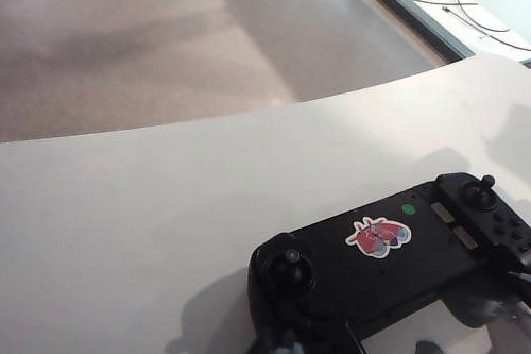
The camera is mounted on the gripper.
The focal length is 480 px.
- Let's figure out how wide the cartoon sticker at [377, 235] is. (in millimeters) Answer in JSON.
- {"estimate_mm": 35}
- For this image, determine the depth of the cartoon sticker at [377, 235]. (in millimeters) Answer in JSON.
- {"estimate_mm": 353}
